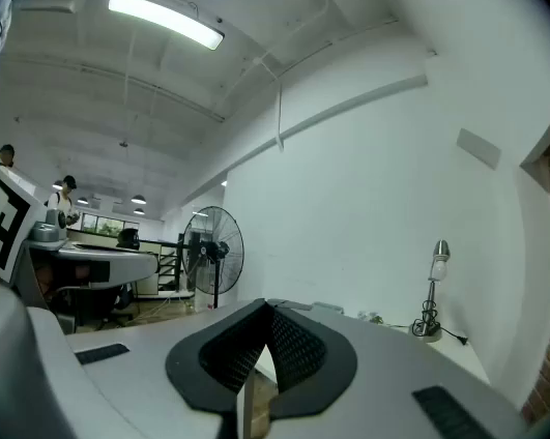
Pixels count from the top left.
What distance is the point at <266, 119> from the camera at? 1.56m.
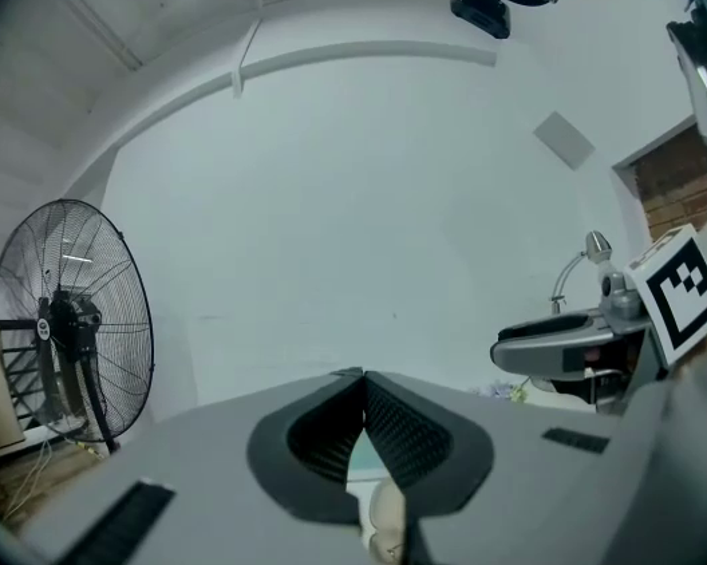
What distance is the point at <388, 115> from the camera at? 0.56m.
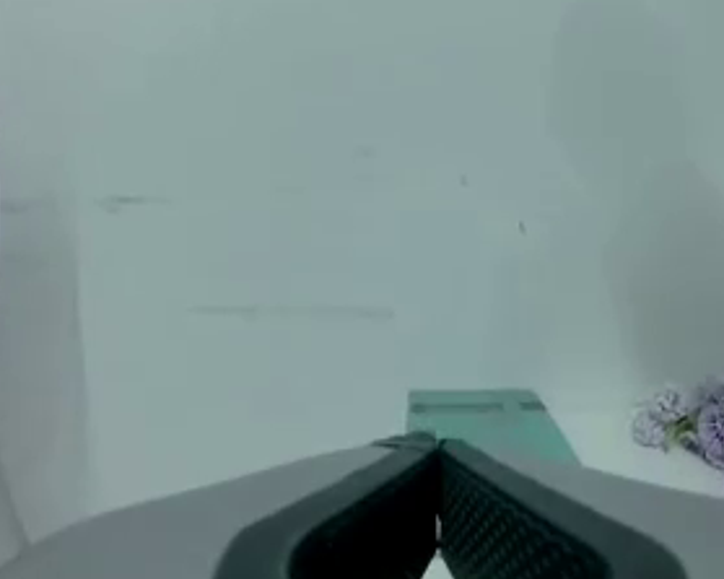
What distance is the point at <341, 58> from the camera at? 0.46m.
